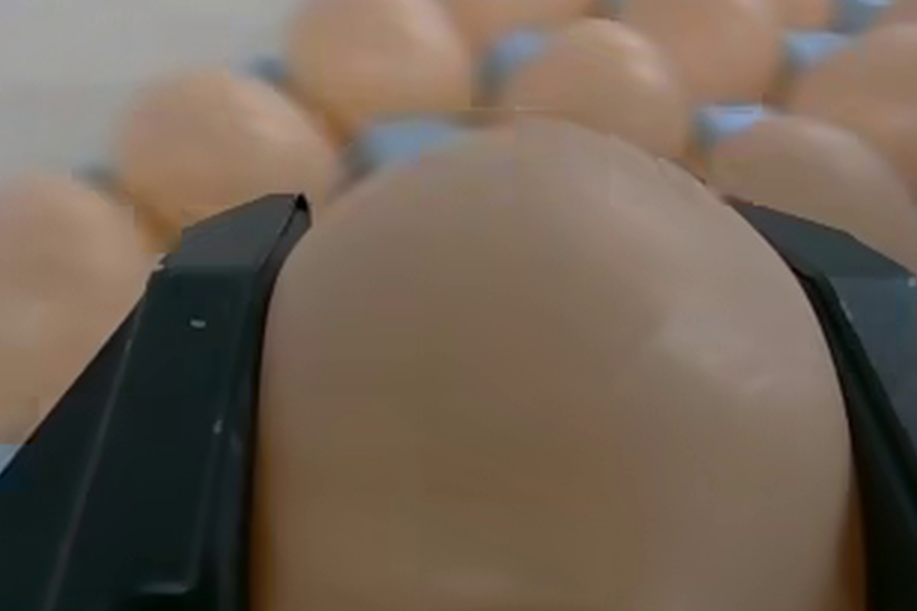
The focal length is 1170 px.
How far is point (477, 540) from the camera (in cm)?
6.2
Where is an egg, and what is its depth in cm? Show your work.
Pixel: (552, 487)
Opposite edges: (260, 497), (852, 497)
Size in pixels = 852 - 260 = 592 px
Physical size ~ 3.4 cm
Depth = focal length * physical size / size in pixels = 1170 * 3.4 / 592 = 6.7 cm
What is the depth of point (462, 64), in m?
0.25
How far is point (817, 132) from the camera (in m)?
0.21
